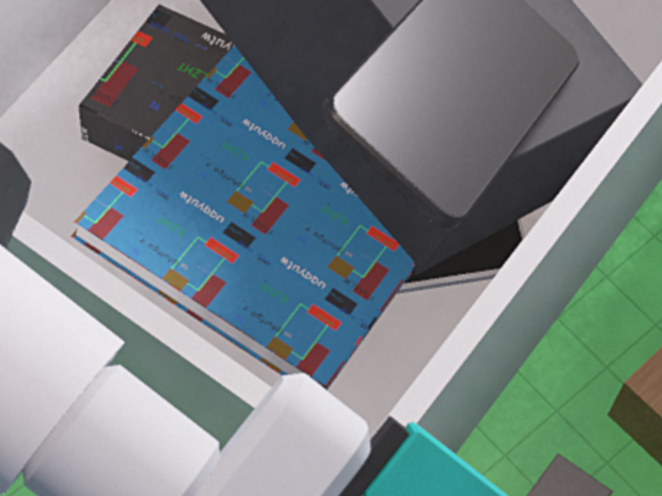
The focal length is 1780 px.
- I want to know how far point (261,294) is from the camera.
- Looks like 79.7 cm.
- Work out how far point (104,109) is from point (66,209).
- Estimated: 5.6 cm.
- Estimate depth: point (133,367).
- Roughly 74.0 cm from the viewpoint.
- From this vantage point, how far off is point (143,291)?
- It's 87.5 cm away.
